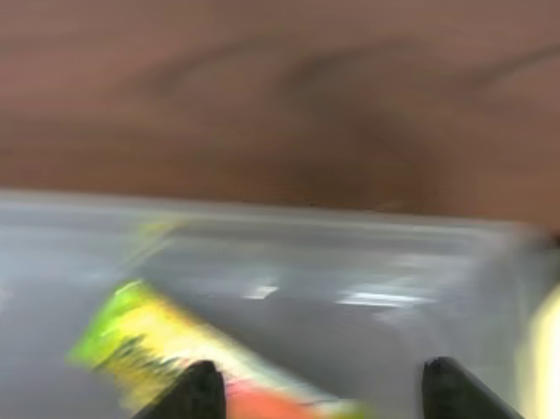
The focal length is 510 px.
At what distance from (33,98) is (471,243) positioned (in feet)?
0.906

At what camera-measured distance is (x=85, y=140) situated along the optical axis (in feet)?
1.016

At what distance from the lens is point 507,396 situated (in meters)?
0.233

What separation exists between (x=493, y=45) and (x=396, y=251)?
0.510ft

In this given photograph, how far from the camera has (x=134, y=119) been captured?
31.3 centimetres

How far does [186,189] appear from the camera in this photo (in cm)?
29.5

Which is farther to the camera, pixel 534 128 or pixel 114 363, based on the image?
pixel 534 128

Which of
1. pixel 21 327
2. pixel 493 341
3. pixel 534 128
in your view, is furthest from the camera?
pixel 534 128

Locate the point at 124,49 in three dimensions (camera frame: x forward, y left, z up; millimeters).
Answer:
(332, 100, 103)

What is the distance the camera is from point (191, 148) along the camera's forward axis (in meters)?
0.304

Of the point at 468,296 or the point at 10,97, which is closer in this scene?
the point at 468,296

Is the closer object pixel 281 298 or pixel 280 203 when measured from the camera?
pixel 281 298

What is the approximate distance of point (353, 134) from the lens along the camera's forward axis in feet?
0.986

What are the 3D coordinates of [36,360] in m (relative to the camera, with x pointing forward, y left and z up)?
(0.265, 0.122, -0.076)

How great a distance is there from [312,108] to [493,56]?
0.122 meters

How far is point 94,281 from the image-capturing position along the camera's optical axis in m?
0.278

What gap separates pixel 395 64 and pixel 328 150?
0.075 metres

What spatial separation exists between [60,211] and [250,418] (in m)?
0.157

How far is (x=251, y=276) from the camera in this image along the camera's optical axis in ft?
0.896

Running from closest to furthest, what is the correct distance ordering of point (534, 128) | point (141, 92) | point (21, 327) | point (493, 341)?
point (493, 341) → point (21, 327) → point (534, 128) → point (141, 92)

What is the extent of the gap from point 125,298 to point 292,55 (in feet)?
0.584

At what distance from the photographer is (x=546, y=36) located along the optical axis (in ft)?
1.041

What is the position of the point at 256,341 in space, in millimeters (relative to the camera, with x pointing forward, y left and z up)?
(260, 11, -68)
